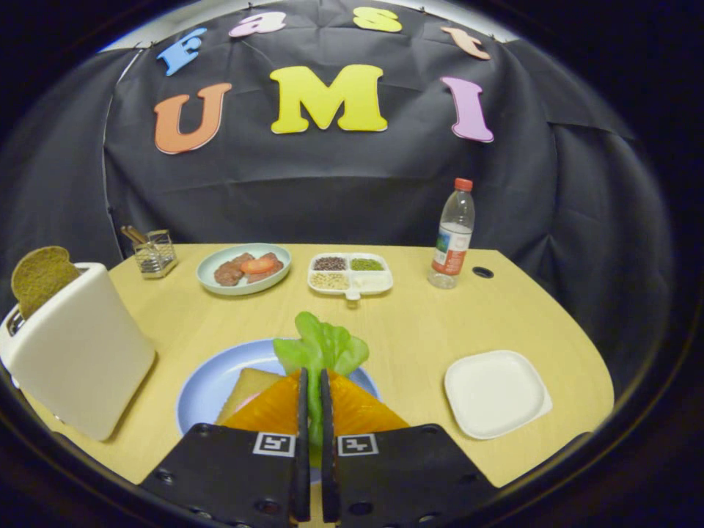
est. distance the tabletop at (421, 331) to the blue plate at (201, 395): 31 cm
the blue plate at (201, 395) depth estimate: 17 cm
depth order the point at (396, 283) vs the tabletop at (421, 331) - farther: The point at (396, 283)
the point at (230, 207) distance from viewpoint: 69 cm
